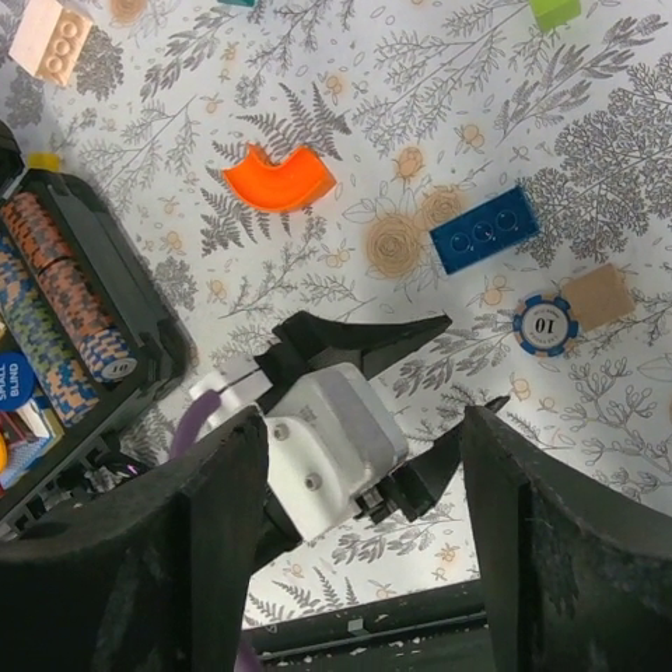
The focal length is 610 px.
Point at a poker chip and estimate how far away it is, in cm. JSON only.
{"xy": [545, 325], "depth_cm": 38.0}
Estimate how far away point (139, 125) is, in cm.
50.1
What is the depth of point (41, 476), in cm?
50.9
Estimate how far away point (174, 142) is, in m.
0.488
